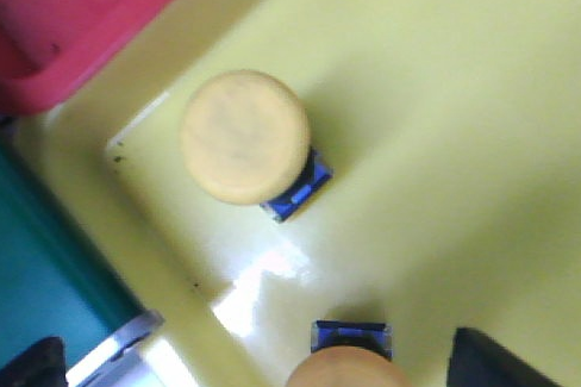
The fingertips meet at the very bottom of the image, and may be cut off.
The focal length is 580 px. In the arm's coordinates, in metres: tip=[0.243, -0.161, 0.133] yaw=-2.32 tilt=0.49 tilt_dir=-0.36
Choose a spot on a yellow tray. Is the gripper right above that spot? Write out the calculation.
Yellow tray: at (498, 125)
Going straight down, the gripper lands at: (322, 331)
Gap right in the image: about 0.068 m
Gap up in the image: about 0.075 m
Image right, in the arm's axes = (cos(yaw), sin(yaw)) = (cos(-2.32), sin(-2.32)) = (-0.681, -0.732)
Image up, in the arm's axes = (-sin(yaw), cos(yaw)) = (0.732, -0.681)
Move = gap right * image right + gap up * image up = 0.068 * (-0.681, -0.732) + 0.075 * (0.732, -0.681) = (0.009, -0.101) m
New position = tip + move = (0.243, -0.161) + (0.009, -0.101) = (0.252, -0.262) m
Length of the move = sqrt(0.009^2 + (-0.101)^2) = 0.101 m
Lined up (within 0.02 m)? 0.101 >= 0.02, so no
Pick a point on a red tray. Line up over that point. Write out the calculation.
Red tray: at (57, 6)
Going straight down, the gripper lands at: (322, 331)
Gap right in the image: about -0.114 m
Gap up in the image: about 0.141 m
Image right, in the arm's axes = (cos(yaw), sin(yaw)) = (cos(-2.32), sin(-2.32)) = (-0.681, -0.732)
Image up, in the arm's axes = (-sin(yaw), cos(yaw)) = (0.732, -0.681)
Move = gap right * image right + gap up * image up = -0.114 * (-0.681, -0.732) + 0.141 * (0.732, -0.681) = (0.181, -0.013) m
New position = tip + move = (0.243, -0.161) + (0.181, -0.013) = (0.424, -0.174) m
Length of the move = sqrt(0.181^2 + (-0.013)^2) = 0.181 m
Lined up already (within 0.02 m)? 0.181 >= 0.02, so no
